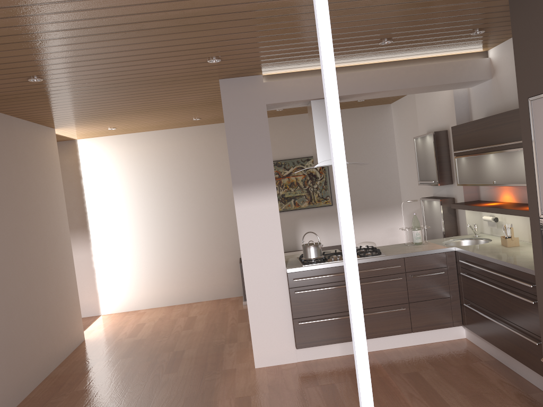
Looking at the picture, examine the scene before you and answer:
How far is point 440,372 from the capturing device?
3.86m

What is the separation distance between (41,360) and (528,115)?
4852mm

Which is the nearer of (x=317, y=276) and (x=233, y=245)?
(x=317, y=276)

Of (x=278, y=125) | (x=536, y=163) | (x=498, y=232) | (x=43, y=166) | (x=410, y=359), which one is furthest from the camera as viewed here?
(x=278, y=125)

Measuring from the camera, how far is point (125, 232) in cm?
719

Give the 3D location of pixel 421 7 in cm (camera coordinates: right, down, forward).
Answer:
(95, -124, 297)

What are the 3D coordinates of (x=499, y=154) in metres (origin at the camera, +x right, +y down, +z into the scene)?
(1.90, -0.41, 3.91)

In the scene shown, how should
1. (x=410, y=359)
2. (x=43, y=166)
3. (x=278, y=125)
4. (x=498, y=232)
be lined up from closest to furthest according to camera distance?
(x=410, y=359) → (x=498, y=232) → (x=43, y=166) → (x=278, y=125)

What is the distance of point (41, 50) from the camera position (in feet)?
9.55

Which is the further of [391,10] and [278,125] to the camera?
[278,125]

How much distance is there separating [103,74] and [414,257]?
3120 millimetres

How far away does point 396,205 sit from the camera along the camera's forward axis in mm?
7423

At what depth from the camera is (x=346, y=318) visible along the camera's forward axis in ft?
14.3

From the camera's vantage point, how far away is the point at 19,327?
14.5 ft

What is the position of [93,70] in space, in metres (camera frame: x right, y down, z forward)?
(-1.33, -0.99, 3.50)

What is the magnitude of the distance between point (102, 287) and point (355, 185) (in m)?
4.20

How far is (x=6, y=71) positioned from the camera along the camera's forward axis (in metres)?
3.26

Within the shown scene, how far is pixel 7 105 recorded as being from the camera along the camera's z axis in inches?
169

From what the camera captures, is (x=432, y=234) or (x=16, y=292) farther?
(x=432, y=234)

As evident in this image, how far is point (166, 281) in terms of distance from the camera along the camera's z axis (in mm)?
7254

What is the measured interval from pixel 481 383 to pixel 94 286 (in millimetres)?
5629

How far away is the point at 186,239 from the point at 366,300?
11.9ft

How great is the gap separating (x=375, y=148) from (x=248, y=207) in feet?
12.0
